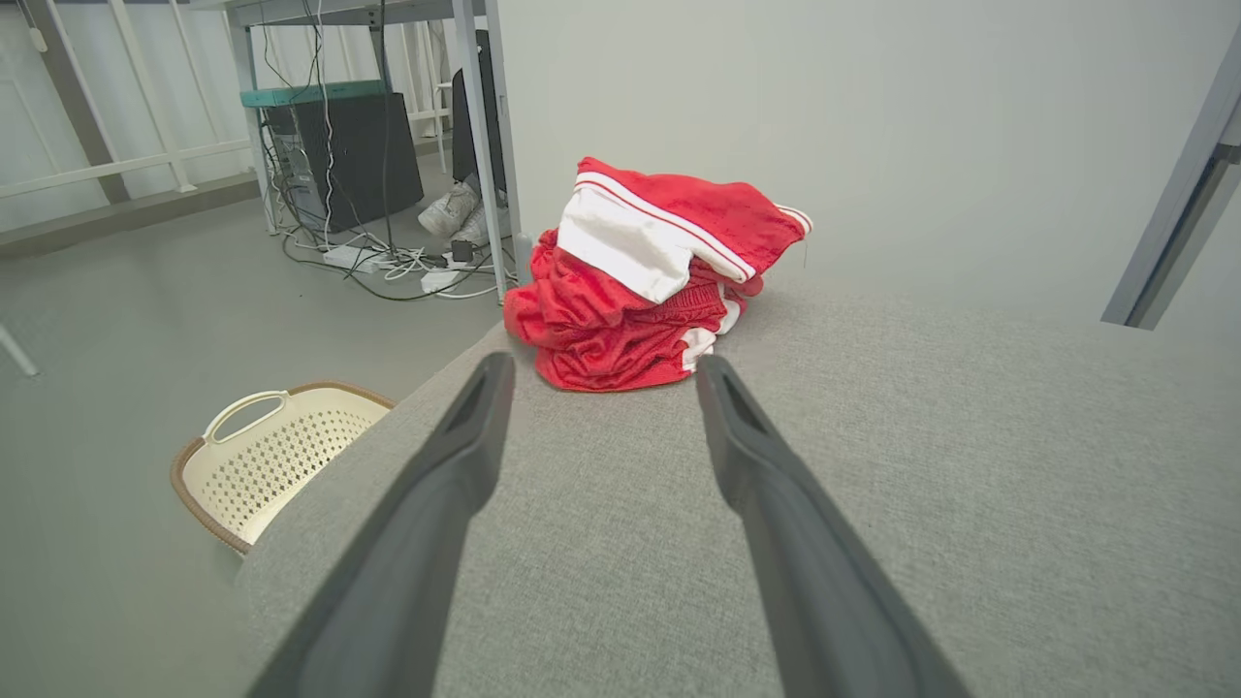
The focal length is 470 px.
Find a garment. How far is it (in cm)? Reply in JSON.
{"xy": [652, 260], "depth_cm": 30.4}
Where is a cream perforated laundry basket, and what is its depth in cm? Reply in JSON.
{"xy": [243, 471], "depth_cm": 59.1}
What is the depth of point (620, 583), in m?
0.212
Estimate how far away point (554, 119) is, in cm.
86.0
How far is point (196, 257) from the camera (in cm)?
150.9
